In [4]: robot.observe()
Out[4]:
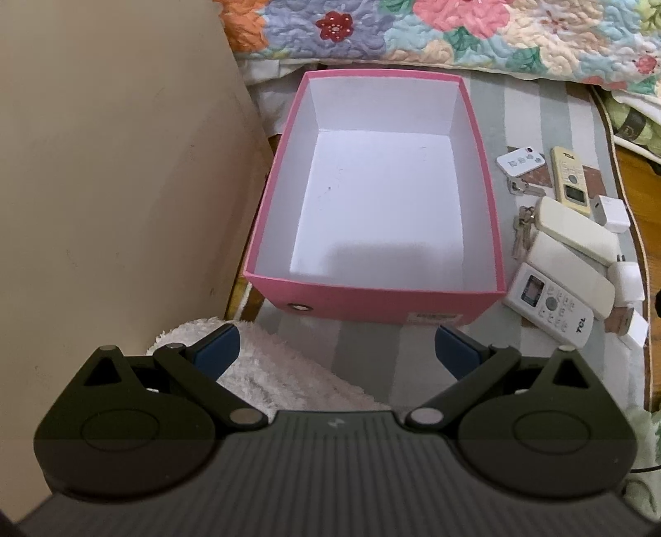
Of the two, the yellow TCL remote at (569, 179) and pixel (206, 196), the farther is the yellow TCL remote at (569, 179).
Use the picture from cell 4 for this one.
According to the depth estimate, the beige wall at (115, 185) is 16.6 centimeters from the camera.
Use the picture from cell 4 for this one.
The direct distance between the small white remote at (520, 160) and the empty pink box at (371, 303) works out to 32.3 centimeters.
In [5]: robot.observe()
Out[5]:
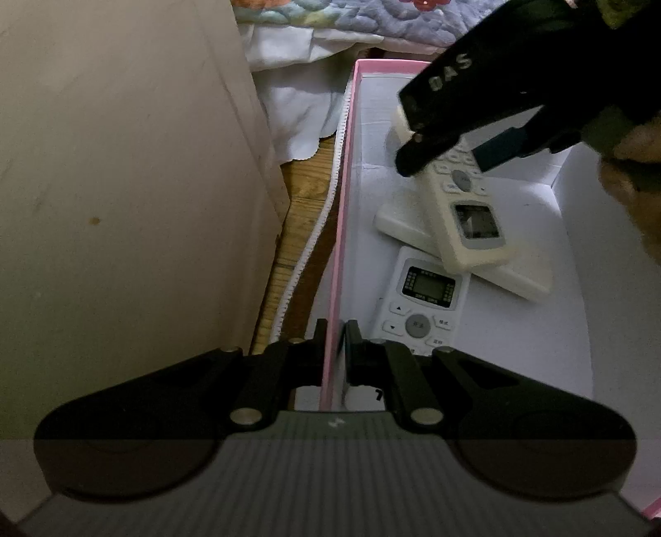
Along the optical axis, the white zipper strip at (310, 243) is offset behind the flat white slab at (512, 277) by 7.6 centimeters.
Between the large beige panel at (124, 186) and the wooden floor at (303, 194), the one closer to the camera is the large beige panel.
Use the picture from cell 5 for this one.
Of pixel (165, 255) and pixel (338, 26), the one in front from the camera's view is pixel (165, 255).
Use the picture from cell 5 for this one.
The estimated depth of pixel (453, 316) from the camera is 19.4 centimeters.
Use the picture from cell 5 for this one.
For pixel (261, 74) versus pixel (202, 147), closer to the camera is pixel (202, 147).
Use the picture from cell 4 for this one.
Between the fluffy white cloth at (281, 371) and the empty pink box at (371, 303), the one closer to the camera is the fluffy white cloth.
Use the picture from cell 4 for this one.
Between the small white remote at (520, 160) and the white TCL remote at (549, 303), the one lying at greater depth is the small white remote.
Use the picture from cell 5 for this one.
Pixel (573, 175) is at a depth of 20.5 centimeters.
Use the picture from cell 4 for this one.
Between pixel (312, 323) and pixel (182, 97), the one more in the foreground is pixel (182, 97).
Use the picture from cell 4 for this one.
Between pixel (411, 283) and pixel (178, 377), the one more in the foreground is pixel (178, 377).
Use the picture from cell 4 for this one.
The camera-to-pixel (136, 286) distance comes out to 19.6 centimeters.
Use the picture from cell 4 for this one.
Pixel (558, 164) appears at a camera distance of 34.9 centimeters.
